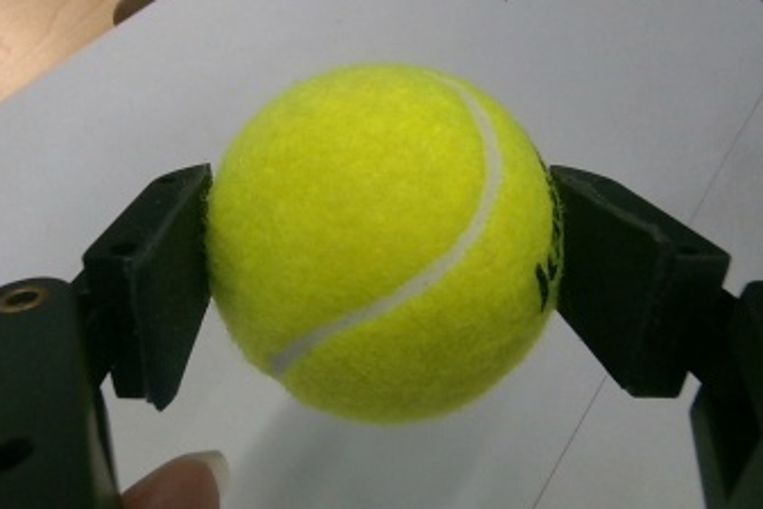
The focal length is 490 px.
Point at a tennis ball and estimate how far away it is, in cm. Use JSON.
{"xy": [383, 243], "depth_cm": 7.9}
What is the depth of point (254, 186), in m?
0.089
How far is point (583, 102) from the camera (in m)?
0.266
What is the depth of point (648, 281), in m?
0.079
